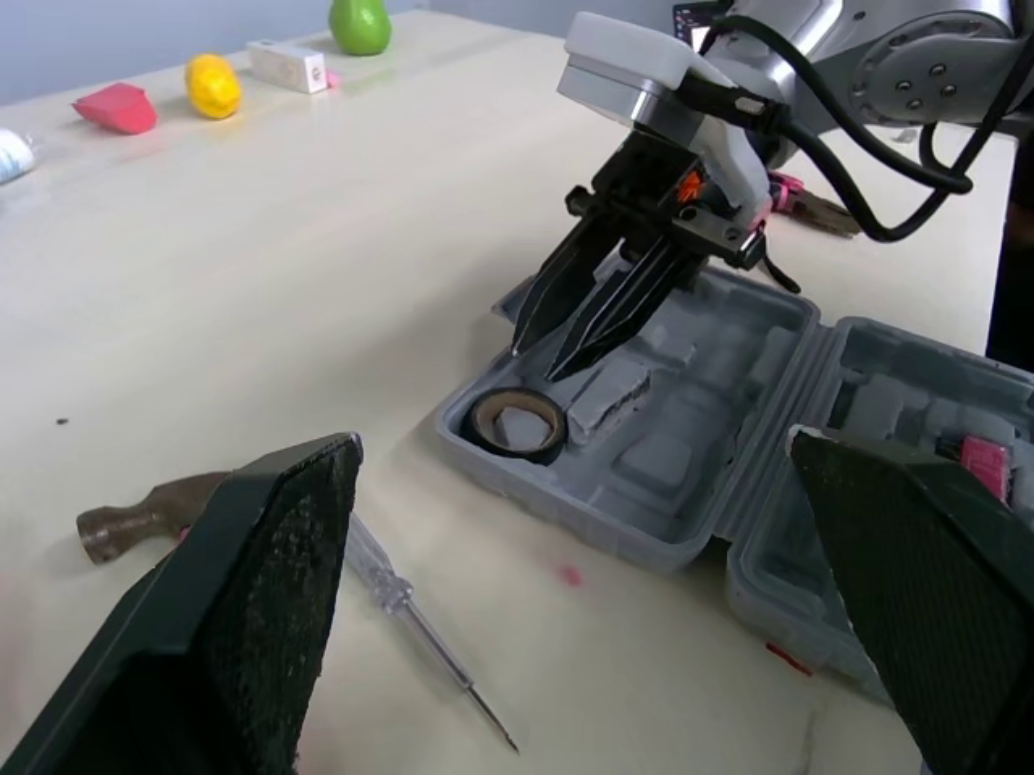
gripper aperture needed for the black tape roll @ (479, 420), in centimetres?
Around 4.1 centimetres across.
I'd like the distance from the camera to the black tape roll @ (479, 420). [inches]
10.3 inches or so.
